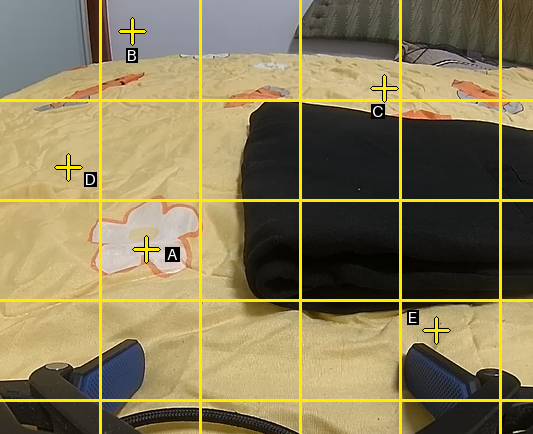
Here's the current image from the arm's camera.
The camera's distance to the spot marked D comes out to 29.1 centimeters.
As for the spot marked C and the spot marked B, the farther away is the spot marked B.
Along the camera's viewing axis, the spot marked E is 14.7 centimeters out.
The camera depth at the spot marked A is 19.4 centimeters.
